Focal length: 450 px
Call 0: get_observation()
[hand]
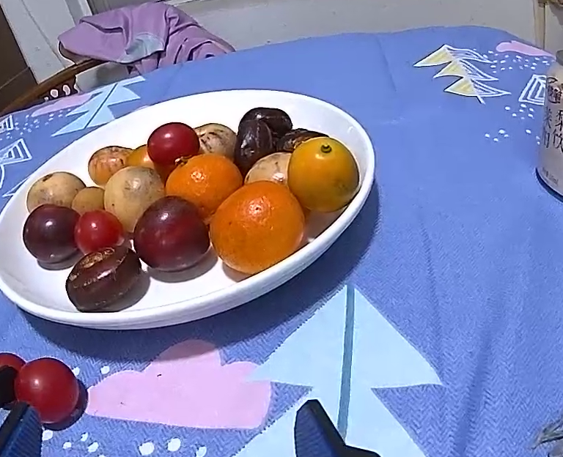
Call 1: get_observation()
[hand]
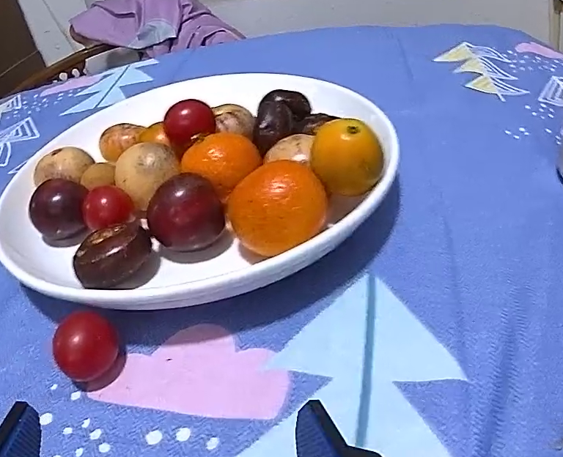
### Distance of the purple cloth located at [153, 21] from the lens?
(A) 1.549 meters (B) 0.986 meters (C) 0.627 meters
(B) 0.986 meters

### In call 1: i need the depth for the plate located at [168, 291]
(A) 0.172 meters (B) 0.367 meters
(A) 0.172 meters

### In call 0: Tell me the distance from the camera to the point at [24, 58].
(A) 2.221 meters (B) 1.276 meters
(B) 1.276 meters

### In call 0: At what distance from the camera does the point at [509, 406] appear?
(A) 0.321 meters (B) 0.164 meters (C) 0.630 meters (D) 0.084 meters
(B) 0.164 meters

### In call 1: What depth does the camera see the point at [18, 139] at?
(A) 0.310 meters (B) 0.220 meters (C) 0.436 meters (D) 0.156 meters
(C) 0.436 meters

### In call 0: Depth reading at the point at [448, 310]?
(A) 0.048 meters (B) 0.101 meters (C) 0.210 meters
(C) 0.210 meters

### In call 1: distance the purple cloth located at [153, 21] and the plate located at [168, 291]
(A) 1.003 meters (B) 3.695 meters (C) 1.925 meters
(A) 1.003 meters

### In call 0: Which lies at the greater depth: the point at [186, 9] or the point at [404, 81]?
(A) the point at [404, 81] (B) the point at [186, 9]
(B) the point at [186, 9]

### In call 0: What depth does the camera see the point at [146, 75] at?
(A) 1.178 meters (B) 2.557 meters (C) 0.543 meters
(C) 0.543 meters

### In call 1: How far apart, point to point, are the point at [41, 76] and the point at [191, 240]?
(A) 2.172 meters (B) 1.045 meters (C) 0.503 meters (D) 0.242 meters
(B) 1.045 meters

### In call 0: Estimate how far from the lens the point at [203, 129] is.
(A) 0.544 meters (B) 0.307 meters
(B) 0.307 meters

